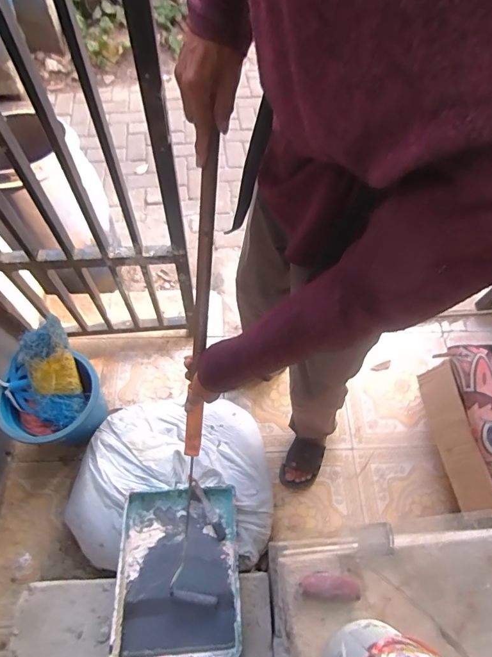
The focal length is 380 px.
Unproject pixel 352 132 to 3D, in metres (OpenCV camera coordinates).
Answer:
(0.067, -0.123, 0.243)

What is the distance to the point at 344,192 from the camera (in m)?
0.412

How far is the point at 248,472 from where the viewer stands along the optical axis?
1.063 m

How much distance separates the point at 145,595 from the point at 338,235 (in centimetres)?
93.9

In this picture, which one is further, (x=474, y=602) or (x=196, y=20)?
(x=474, y=602)

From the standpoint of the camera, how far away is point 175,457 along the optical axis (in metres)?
1.037

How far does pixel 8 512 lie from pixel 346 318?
3.857 ft

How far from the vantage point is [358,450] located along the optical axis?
119.3 cm

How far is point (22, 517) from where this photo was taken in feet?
3.508

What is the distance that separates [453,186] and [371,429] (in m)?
1.148

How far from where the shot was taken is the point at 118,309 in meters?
1.422

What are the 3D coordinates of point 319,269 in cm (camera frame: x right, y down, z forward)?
(9.5, -7.5, 49.1)

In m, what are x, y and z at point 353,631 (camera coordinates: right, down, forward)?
(0.179, 0.506, 0.614)

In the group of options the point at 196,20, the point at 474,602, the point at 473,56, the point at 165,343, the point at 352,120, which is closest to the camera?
the point at 473,56

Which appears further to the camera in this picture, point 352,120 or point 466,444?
point 466,444

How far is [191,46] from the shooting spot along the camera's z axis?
0.407 metres

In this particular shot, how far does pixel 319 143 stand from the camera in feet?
0.927

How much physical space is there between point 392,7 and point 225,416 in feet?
3.384

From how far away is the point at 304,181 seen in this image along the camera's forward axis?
17.96 inches

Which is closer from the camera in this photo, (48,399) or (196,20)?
(196,20)

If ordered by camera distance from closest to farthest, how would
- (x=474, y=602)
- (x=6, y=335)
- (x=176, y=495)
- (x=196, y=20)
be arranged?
1. (x=196, y=20)
2. (x=474, y=602)
3. (x=176, y=495)
4. (x=6, y=335)

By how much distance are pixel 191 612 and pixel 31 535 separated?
1.658 feet

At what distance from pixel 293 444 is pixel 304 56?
3.458 ft
